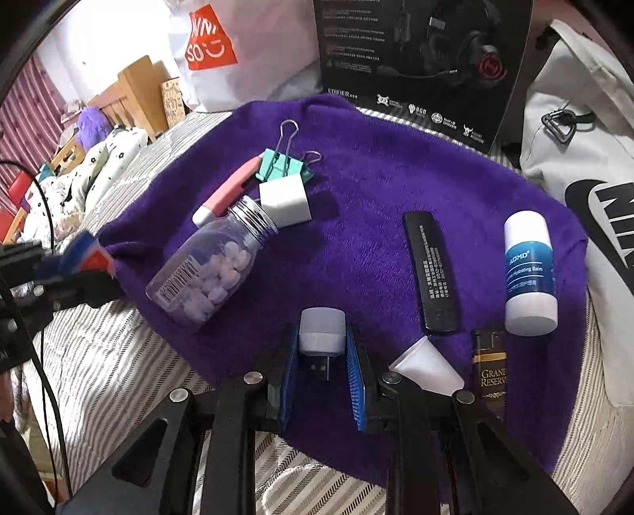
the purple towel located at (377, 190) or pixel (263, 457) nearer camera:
Pixel (263, 457).
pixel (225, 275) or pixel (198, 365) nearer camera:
Pixel (198, 365).
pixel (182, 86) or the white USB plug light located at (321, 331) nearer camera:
The white USB plug light located at (321, 331).
